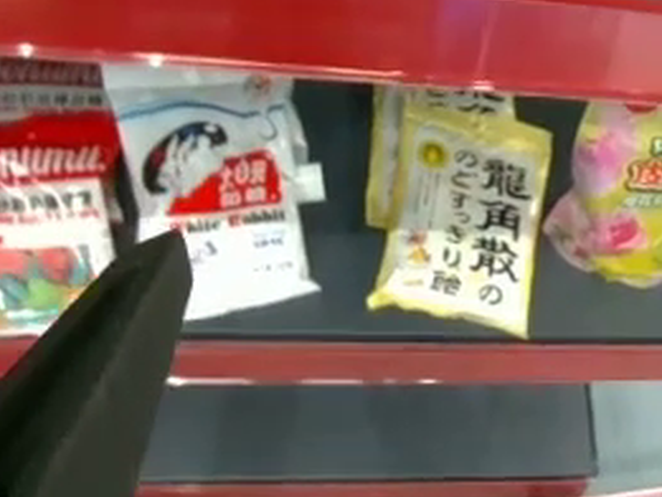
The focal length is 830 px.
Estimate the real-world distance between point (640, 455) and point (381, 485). approximately 38.2 cm
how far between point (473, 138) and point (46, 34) approximately 46.2 cm
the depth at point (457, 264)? approximately 66.5 cm
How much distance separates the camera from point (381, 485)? approximately 101.4 cm
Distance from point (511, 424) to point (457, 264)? approximately 44.5 cm
